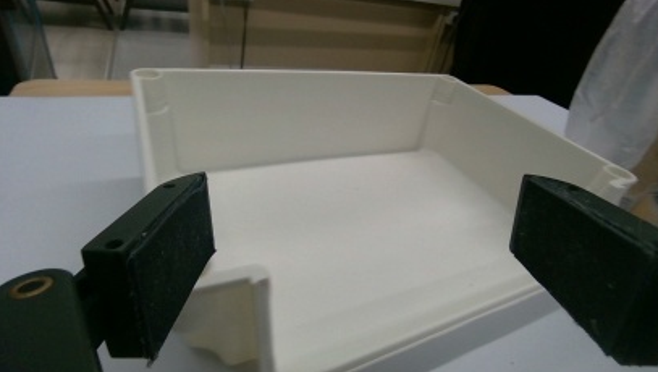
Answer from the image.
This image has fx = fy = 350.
[request] Which is the more faraway one, point [37, 202] or point [455, 214]?
[reply] point [455, 214]
[request] Which is the more faraway one, point [330, 332] or point [68, 172]?
[reply] point [68, 172]
[request] Which is the more faraway one, point [345, 351] or point [466, 282]?
[reply] point [466, 282]
[request] How far is it from point [330, 332] over to point [455, 214]?
[reply] 161 millimetres
[request] At what distance from the camera does point [634, 94] appear?
[reply] 275 millimetres
[request] Please compute the straight-line distance between point [345, 351] and point [466, 282].
[reply] 104 millimetres
[request] How far apart, point to point, are point [68, 172] and point [634, 94]?
[reply] 450 millimetres
